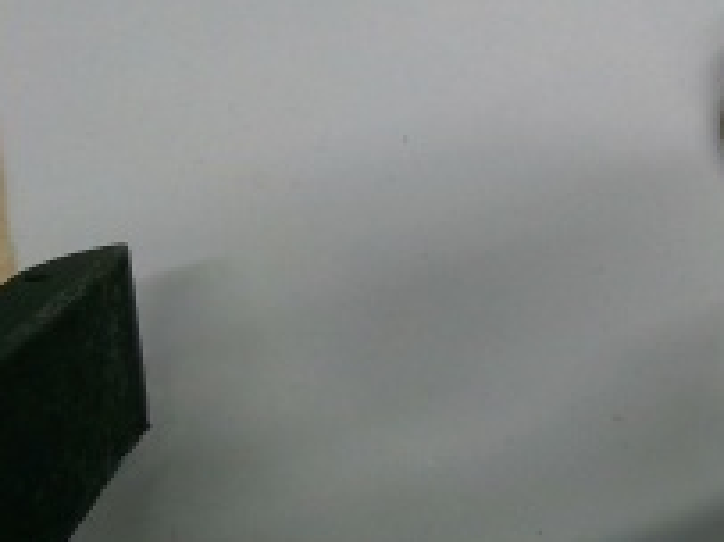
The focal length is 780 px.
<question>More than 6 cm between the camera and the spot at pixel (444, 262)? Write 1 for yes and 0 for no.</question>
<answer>1</answer>
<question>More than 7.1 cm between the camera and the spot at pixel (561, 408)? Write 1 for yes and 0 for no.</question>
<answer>1</answer>
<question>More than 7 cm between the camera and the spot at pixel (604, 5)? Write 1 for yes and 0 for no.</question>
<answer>1</answer>
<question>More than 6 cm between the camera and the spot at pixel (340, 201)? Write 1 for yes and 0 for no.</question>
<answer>1</answer>
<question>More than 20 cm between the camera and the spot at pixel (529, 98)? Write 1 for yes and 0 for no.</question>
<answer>0</answer>
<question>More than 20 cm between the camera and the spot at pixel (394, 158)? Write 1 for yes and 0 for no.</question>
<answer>0</answer>
